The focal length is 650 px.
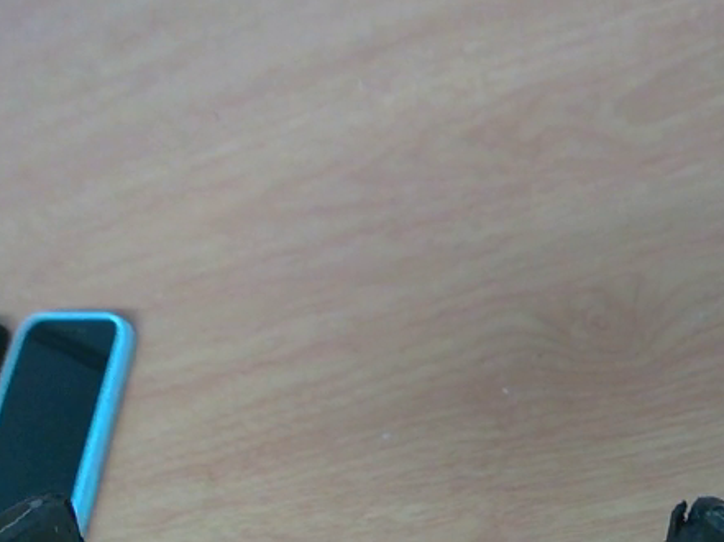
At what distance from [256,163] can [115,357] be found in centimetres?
13.7

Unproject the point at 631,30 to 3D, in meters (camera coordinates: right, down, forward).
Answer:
(0.143, -0.127, 0.346)

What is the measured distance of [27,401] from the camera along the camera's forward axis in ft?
1.150

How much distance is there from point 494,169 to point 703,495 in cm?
17.7

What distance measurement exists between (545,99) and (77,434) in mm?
300

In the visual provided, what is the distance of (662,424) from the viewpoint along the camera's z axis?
0.838 feet

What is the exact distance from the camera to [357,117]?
1.240 ft

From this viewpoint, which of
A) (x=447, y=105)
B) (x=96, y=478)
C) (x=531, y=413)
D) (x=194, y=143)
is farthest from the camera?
(x=194, y=143)

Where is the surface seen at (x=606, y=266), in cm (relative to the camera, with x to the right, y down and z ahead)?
(11.1, -0.2, 29.2)

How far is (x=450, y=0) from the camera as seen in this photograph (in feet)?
1.300

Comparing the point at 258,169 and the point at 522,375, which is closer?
the point at 522,375

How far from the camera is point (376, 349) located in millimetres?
309

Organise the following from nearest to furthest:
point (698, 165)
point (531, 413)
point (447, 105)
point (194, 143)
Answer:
point (531, 413) → point (698, 165) → point (447, 105) → point (194, 143)

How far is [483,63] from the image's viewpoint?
0.367m

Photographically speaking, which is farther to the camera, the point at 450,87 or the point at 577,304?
the point at 450,87

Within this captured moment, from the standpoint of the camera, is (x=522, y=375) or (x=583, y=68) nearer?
(x=522, y=375)

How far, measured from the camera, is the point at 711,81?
0.317 metres

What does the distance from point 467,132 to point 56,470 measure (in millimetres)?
277

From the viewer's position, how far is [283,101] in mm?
403

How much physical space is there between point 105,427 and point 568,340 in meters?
0.235

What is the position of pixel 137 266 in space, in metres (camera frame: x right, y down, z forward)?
(-0.132, -0.002, 0.381)

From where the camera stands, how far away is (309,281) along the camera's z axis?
13.32 inches

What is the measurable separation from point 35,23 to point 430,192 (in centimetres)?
39.2
